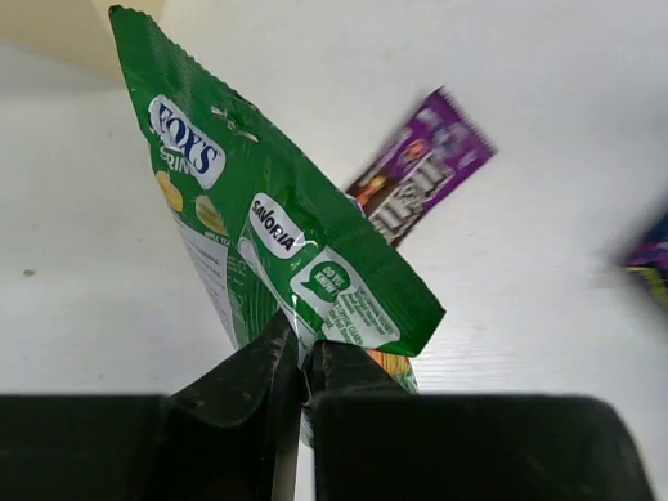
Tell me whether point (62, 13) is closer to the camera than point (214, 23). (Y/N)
Y
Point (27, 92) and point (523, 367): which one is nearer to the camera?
point (27, 92)
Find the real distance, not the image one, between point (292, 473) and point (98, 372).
26.4 centimeters
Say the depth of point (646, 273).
35.9 centimeters
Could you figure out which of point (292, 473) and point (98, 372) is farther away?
point (98, 372)
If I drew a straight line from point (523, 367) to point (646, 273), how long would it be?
11.0 centimeters
